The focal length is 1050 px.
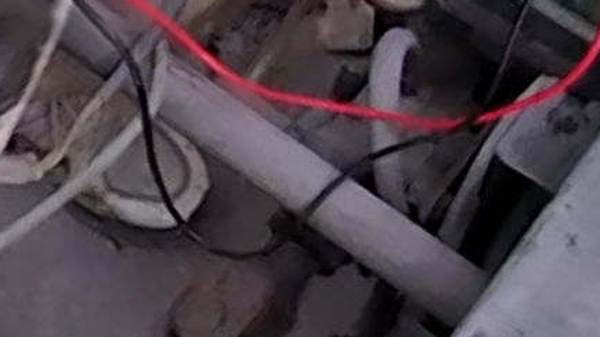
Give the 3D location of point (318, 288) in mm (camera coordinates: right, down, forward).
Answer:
(11, 73, 644)

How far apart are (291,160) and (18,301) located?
0.424 m

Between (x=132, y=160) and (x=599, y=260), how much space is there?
466 mm

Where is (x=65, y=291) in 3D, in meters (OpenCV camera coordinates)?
(-0.171, 0.089, 0.780)

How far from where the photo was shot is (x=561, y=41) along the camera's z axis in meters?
0.385

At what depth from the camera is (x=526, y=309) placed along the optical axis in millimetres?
326

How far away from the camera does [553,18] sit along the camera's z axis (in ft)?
1.235

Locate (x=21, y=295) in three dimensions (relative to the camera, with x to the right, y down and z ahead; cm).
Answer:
(-20.1, 9.2, 77.7)

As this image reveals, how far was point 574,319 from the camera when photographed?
32.4cm

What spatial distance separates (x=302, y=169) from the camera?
0.415 m

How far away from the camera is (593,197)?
34.3 centimetres

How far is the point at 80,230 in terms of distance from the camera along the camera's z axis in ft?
2.600

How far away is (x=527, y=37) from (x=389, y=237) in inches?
3.67

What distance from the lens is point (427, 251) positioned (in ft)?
1.297

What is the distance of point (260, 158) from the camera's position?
0.414 meters

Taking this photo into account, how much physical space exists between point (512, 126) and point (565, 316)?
89mm
